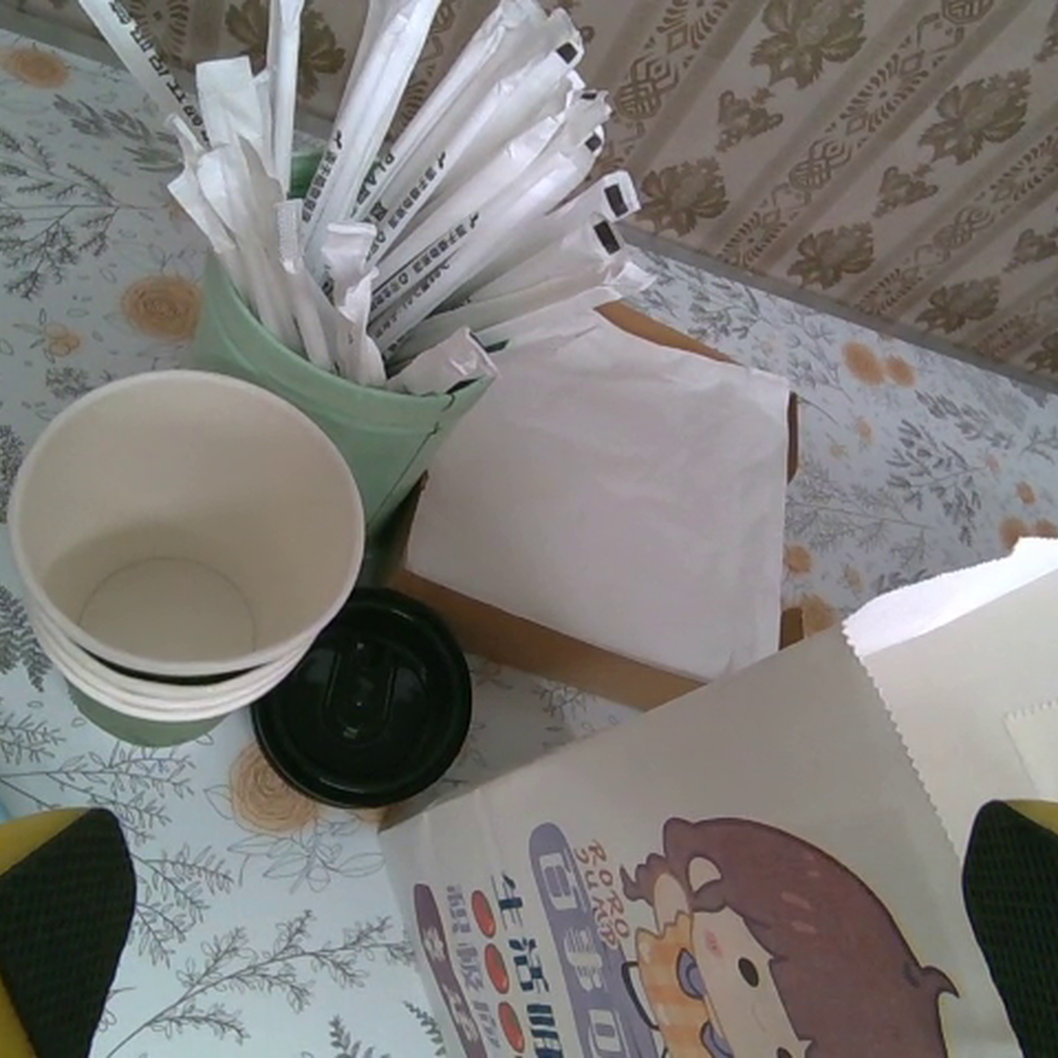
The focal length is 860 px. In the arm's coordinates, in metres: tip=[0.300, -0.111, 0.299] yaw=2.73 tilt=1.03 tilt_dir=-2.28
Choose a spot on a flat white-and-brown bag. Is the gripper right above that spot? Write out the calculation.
Flat white-and-brown bag: pixel (611, 486)
Going straight down, the gripper lands at: (206, 962)
Gap right in the image ≈ 0.158 m
Gap up in the image ≈ 0.222 m
Image right, in the arm's axes = (cos(yaw), sin(yaw)) = (cos(2.73), sin(2.73)) = (-0.916, 0.400)
Image up, in the arm's axes = (-sin(yaw), cos(yaw)) = (-0.400, -0.916)
Move = gap right × image right + gap up × image up = 0.158 × (-0.916, 0.400) + 0.222 × (-0.400, -0.916) = (-0.234, -0.140) m
Target = tip + move = (0.300, -0.111) + (-0.234, -0.140) = (0.066, -0.251) m
Length of the move = √((-0.234)² + (-0.140)²) = 0.273 m
Lined up (within 0.02 m)? 0.273 ≥ 0.02, so no
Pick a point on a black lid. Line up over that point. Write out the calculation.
Black lid: pixel (362, 699)
Going straight down, the gripper lands at: (206, 962)
Gap right in the image ≈ 0.045 m
Gap up in the image ≈ 0.102 m
Image right, in the arm's axes = (cos(yaw), sin(yaw)) = (cos(2.73), sin(2.73)) = (-0.916, 0.400)
Image up, in the arm's axes = (-sin(yaw), cos(yaw)) = (-0.400, -0.916)
Move = gap right × image right + gap up × image up = 0.045 × (-0.916, 0.400) + 0.102 × (-0.400, -0.916) = (-0.082, -0.075) m
Target = tip + move = (0.300, -0.111) + (-0.082, -0.075) = (0.218, -0.186) m
Length of the move = √((-0.082)² + (-0.075)²) = 0.111 m
Lined up to begin with (within 0.02 m)? 0.111 ≥ 0.02, so no
